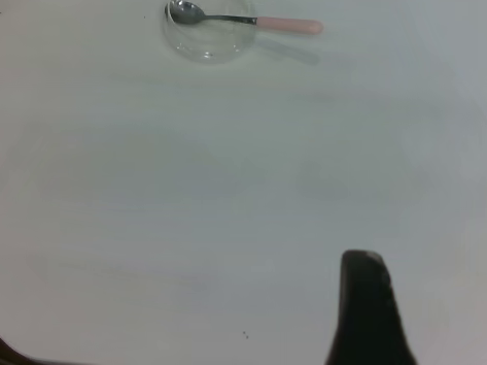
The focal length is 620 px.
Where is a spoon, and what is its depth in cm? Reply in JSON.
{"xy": [185, 13], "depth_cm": 58.6}
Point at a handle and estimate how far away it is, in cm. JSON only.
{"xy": [311, 27], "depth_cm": 57.8}
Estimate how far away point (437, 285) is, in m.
0.477
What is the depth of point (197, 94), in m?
0.550
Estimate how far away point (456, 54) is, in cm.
58.2
